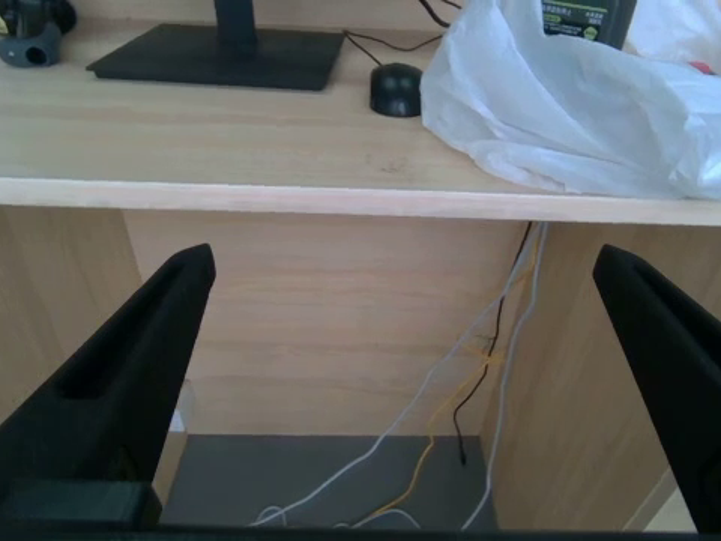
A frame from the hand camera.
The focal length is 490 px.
**Question:** From this vantage point, how far off is the point at (421, 110)? (in meters) Roughly is fine.
**Answer:** 0.40

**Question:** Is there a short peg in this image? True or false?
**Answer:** False

**Question:** Give a pixel on the black mouse, and its distance along the optical axis in meters.
**Answer:** (397, 90), 0.42 m

